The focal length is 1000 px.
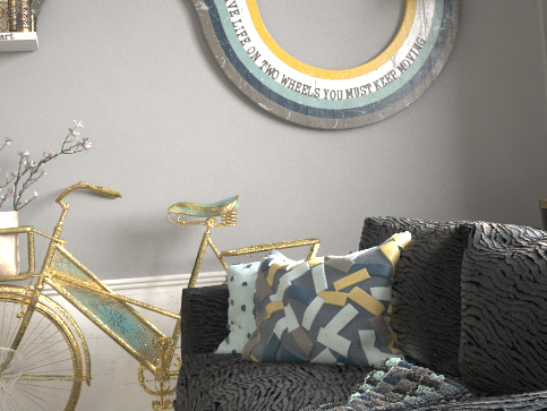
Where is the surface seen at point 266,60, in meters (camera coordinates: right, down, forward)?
(-0.03, -0.58, 3.95)

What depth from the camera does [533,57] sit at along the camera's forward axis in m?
4.22

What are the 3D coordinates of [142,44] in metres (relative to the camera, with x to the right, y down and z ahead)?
(-0.51, -0.63, 3.89)

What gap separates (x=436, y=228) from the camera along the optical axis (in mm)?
2742

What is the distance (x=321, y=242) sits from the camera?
4.04 metres

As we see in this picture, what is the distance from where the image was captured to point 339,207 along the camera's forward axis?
4050 millimetres

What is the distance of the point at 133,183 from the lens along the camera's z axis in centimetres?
389

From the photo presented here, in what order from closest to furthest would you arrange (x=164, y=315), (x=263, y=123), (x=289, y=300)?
(x=289, y=300) → (x=164, y=315) → (x=263, y=123)

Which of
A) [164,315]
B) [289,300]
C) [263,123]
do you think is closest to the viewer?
[289,300]

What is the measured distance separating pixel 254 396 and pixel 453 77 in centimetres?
208

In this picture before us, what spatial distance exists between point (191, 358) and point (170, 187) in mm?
930

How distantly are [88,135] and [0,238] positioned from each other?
0.55 m

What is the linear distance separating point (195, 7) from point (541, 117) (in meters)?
1.54

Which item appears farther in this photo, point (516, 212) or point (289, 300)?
point (516, 212)

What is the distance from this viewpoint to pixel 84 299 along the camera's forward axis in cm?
366

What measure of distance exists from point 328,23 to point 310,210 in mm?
764

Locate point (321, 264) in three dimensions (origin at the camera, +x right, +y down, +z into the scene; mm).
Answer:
(136, 166, 2881)

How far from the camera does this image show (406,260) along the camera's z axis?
109 inches

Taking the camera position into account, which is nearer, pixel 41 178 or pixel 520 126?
pixel 41 178

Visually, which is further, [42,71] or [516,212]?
[516,212]

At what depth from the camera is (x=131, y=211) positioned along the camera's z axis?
12.8 feet

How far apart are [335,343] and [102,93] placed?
1623 mm

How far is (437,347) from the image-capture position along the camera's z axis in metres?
2.58
